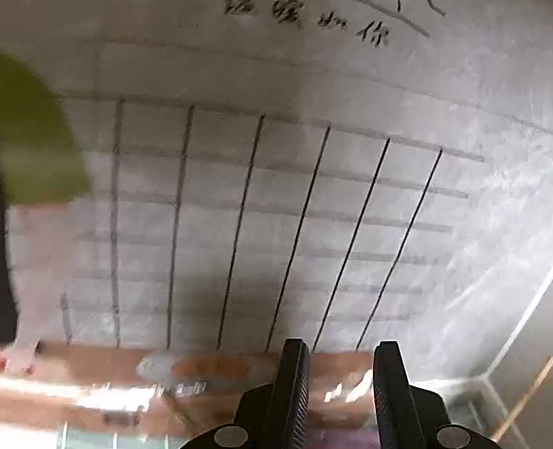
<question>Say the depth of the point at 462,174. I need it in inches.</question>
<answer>Roughly 11.4 inches.</answer>
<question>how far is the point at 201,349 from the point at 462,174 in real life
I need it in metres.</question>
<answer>Roughly 0.241 metres.</answer>
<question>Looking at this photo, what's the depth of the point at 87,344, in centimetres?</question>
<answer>Roughly 31.7 centimetres.</answer>
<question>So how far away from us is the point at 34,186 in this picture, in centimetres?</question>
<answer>Roughly 24.2 centimetres.</answer>
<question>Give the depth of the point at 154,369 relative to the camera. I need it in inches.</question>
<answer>Roughly 13.5 inches.</answer>
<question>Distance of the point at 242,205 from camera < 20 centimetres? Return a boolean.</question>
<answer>False</answer>
